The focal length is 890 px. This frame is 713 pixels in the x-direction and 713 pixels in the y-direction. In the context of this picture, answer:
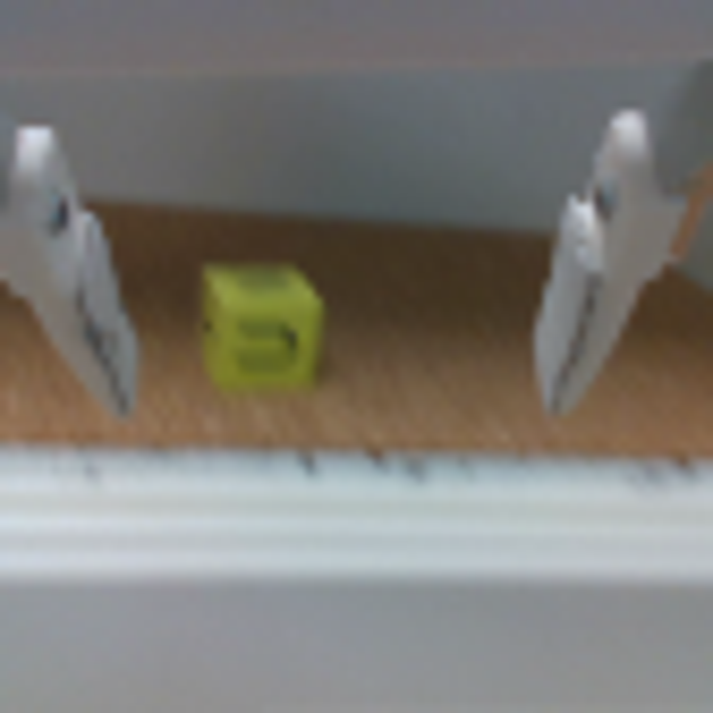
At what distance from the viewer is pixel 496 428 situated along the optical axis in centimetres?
30.2

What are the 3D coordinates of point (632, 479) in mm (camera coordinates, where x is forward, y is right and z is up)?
(282, 84, -38)

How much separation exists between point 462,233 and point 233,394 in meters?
0.241

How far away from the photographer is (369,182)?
1.658ft

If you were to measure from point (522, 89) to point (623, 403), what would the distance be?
238mm

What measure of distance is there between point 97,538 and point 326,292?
0.189 meters

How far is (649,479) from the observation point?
28.3 cm

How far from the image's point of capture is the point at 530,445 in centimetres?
29.5

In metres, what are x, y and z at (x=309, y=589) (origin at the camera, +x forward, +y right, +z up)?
(0.239, -0.015, -0.062)

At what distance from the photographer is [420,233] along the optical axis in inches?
19.58

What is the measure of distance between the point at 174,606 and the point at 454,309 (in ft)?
0.675

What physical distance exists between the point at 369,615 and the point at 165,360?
126 mm

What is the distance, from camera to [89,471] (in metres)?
0.256

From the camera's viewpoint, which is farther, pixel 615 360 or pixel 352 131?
pixel 352 131

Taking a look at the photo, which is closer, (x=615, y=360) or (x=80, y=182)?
(x=615, y=360)

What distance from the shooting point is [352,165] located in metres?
0.502

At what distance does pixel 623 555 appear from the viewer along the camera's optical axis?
252 millimetres

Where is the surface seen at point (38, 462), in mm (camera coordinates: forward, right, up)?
(257, -93, -30)

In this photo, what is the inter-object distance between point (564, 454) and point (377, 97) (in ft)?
0.895

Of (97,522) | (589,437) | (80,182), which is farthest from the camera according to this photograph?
(80,182)

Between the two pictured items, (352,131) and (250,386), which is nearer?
(250,386)

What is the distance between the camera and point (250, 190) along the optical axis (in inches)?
19.62

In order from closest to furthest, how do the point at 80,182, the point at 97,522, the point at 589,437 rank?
the point at 97,522
the point at 589,437
the point at 80,182
